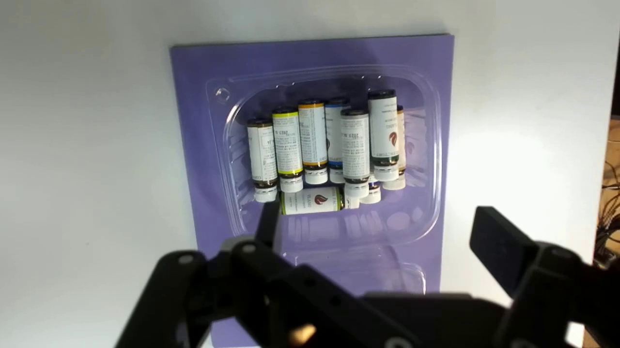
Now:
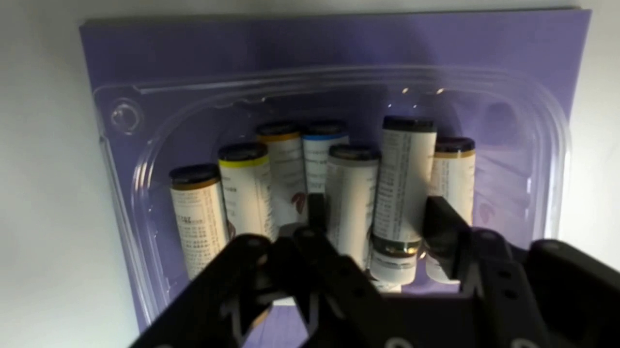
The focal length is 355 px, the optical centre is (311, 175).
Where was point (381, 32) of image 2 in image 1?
[351, 47]
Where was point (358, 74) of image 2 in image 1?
[339, 70]
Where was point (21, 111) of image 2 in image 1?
[141, 96]
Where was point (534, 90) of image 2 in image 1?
[431, 76]
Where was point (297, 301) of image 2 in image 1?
on the gripper
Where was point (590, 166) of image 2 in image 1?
[463, 116]
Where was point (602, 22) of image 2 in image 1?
[460, 41]
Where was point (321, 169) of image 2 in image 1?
[324, 119]
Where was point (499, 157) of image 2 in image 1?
[416, 113]
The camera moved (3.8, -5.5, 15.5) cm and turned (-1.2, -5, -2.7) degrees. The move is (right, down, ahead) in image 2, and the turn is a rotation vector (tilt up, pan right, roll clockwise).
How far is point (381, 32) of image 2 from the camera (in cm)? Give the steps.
Same point in image 1: (351, 47)
Lens distortion: small
With the camera's turn undone = (351, 47) rotated by (1.2, 5, 2.7) degrees = (390, 39)
Disparity in x = 390 - 381 = 9 px, too small to triangulate
Estimated depth ≈ 18.2 cm
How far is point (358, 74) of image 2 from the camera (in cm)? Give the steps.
Same point in image 1: (339, 70)
Lens distortion: small
With the camera's turn undone = (339, 70) rotated by (1.2, 5, 2.7) degrees = (376, 63)
Disparity in x = 376 - 358 = 18 px
Pixels from centre = 376 - 311 = 65 px
Depth = (focal length · move right - pixels from centre · move ahead) / disparity = (355 · 3.8 - 65 · 15.5) / 18 = (1349 - 1007.5) / 18 = 341.5 / 18 = 19.0 cm
